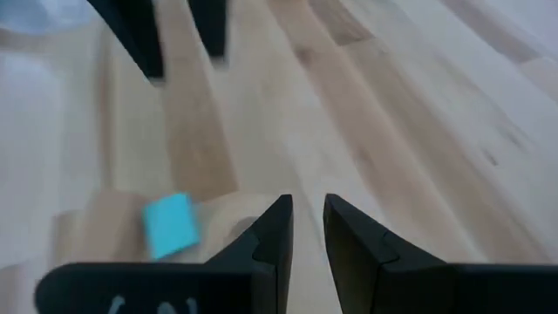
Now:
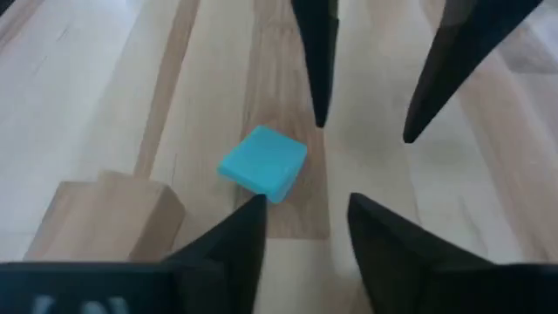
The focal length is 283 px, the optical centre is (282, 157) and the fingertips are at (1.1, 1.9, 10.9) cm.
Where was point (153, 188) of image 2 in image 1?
[126, 196]
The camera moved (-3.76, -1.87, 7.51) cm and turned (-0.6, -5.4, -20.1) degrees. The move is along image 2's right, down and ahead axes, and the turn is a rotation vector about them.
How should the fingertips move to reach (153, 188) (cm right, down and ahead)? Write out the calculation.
Match in image 1: (126, 196)
Lens distortion: small
Without the rotation = (126, 196) rotated by (0.6, 5.4, 20.1) degrees = (156, 142)
Shift in y = 142 - 188 = -46 px
Pixels from centre = 142 - 157 = -15 px
Depth = (focal length * move down - pixels from centre * move ahead) / shift = (283 * (-1.87) - (-15) * 7.51) / (-46) = (-529.21 - (-112.65)) / (-46) = -416.56 / (-46) = 9.1 cm
Right of the camera = (x - centre x) * depth / focal length = (153 - 282) * 9.1 / 283 = -4.1 cm
Down from the camera = (y - centre y) * depth / focal length = (188 - 157) * 9.1 / 283 = 1.0 cm
Offset = (right, down, depth) - fingertips = (-4.1, 1.0, 9.1) - (1.1, 1.9, 10.9) = (-5.2, -0.9, -1.8) cm
Would the fingertips close on that exact spot? no
